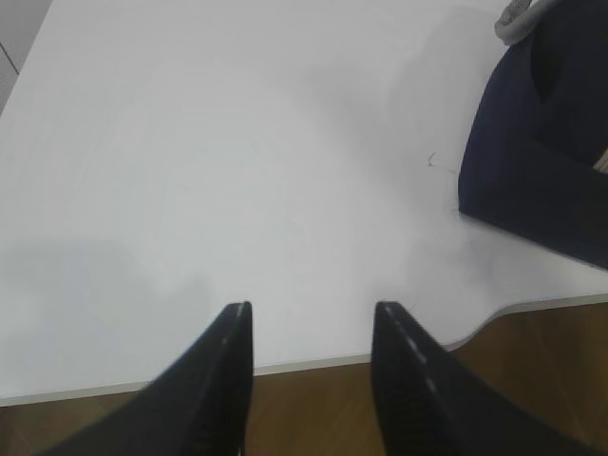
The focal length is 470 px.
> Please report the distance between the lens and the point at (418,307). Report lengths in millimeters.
I'd say 359 millimeters.
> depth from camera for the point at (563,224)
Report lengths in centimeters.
35.1 centimeters from the camera.
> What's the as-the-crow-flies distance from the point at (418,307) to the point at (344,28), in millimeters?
Approximately 379 millimeters.
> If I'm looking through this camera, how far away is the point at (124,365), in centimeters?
Roughly 34.2 centimeters from the viewpoint.
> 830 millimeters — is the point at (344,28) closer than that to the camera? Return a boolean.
True
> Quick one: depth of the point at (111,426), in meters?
The point at (111,426) sits about 0.068 meters away.
